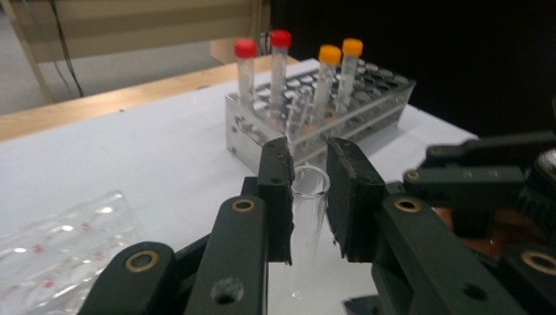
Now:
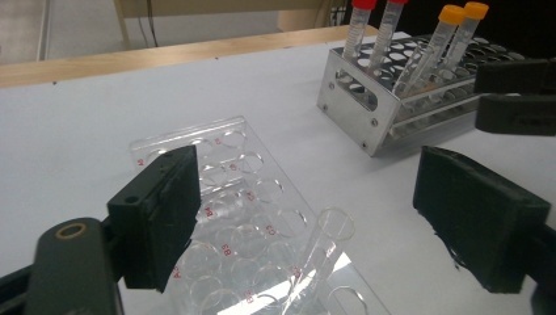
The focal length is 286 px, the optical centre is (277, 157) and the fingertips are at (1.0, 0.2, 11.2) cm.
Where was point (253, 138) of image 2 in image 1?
[128, 214]
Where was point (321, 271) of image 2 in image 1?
out of view
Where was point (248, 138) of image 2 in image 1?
[123, 215]
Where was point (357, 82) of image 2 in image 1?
[254, 125]
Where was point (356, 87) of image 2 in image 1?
[256, 129]
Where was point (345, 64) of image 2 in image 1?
[240, 110]
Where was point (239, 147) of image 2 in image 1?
[109, 229]
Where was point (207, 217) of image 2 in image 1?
out of view
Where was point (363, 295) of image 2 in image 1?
out of view
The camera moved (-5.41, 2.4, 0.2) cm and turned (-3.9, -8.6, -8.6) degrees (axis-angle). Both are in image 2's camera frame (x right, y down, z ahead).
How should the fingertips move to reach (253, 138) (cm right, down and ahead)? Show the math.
Same point in image 1: (128, 214)
Lens distortion: small
Without the rotation = (128, 214) rotated by (3.9, 8.6, 8.6) degrees = (175, 173)
Shift in x = 175 - 253 = -78 px
Pixels from centre = 175 - 277 = -102 px
Depth = (focal length × move right - pixels from centre × move ahead) / shift = (286 × (-5.41) - (-102) × 0.2) / (-78) = (-1547.26 - (-20.4)) / (-78) = -1526.86 / (-78) = 19.6 cm
Right of the camera = (x - centre x) × depth / focal length = (253 - 277) × 19.6 / 286 = -1.6 cm
Down from the camera = (y - centre y) × depth / focal length = (138 - 157) × 19.6 / 286 = -1.3 cm
Offset = (right, down, depth) - fingertips = (-1.6, -1.3, 19.6) - (1.0, 0.2, 11.2) = (-2.6, -1.5, 8.4) cm
Would the fingertips close on that exact spot? no
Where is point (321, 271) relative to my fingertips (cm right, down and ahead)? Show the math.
Same point in image 1: out of view, so can't triangulate
Estimated depth ≈ 13.6 cm
Right of the camera = (x - centre x) × depth / focal length = (321 - 277) × 13.6 / 286 = 2.1 cm
Down from the camera = (y - centre y) × depth / focal length = (271 - 157) × 13.6 / 286 = 5.4 cm
Offset = (right, down, depth) - fingertips = (2.1, 5.4, 13.6) - (1.0, 0.2, 11.2) = (1.1, 5.2, 2.4) cm
Would the fingertips close on that exact spot? no
